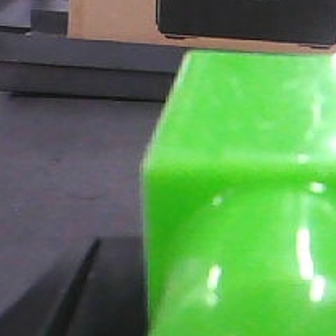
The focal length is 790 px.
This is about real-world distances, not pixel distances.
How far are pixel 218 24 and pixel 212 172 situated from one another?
934 mm

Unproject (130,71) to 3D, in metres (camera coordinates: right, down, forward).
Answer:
(-0.047, -0.121, 1.009)

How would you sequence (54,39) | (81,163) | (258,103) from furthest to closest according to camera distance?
(54,39)
(81,163)
(258,103)

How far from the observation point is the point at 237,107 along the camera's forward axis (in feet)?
0.330

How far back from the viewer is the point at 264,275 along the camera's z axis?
0.078 meters

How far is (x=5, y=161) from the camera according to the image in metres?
0.871

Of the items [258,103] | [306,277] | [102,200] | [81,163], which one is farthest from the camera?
[81,163]

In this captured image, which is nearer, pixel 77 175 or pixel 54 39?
pixel 77 175

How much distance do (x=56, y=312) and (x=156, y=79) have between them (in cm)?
92.4

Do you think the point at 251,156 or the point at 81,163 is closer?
the point at 251,156

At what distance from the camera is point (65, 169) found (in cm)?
85.7

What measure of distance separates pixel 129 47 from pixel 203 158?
91.4 cm

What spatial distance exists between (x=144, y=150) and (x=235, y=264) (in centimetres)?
82.4

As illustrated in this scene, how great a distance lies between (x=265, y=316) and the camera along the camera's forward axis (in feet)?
0.253

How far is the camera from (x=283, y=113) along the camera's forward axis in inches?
3.84

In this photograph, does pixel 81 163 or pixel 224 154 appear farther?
pixel 81 163

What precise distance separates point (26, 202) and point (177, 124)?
27.86 inches

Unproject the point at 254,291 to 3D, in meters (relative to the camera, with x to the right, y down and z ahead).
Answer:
(0.008, 0.012, 0.078)

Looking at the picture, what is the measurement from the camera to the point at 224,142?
0.093 m

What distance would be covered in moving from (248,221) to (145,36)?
0.947m

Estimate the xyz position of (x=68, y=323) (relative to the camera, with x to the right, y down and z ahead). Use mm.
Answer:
(-11, 18, 97)

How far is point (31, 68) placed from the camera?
1.018 m

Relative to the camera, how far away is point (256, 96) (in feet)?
0.335
